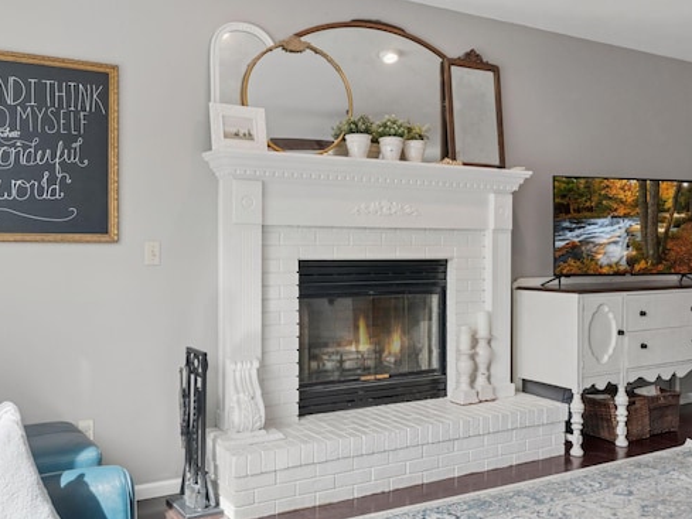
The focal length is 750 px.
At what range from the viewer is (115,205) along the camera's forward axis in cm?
336

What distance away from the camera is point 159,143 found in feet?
11.4

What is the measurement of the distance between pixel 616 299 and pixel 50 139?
3.04m

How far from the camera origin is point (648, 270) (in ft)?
16.3

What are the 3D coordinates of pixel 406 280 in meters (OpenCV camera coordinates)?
(0.34, 0.12, 4.13)

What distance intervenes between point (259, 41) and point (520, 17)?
1.65 m

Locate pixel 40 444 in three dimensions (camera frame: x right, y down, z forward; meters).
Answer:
(-1.05, 0.64, 2.64)

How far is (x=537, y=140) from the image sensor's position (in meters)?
4.64

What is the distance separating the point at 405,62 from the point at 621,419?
7.65 ft

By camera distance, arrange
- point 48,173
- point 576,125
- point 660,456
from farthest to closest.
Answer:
point 576,125
point 660,456
point 48,173

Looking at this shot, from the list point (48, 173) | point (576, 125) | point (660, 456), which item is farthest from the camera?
point (576, 125)

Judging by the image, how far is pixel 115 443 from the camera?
11.2ft

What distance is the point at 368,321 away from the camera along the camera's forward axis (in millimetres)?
4082

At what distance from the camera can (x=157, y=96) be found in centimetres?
346

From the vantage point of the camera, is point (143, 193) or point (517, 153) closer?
point (143, 193)

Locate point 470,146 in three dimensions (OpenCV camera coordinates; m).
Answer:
(0.72, -0.65, 4.32)

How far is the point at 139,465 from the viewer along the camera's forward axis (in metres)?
3.46

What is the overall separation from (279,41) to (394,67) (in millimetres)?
685

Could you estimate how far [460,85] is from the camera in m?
4.28

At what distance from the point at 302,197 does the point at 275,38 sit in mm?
802

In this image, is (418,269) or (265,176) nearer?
(265,176)

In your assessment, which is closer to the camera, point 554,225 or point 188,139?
point 188,139

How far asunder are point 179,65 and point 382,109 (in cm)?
110
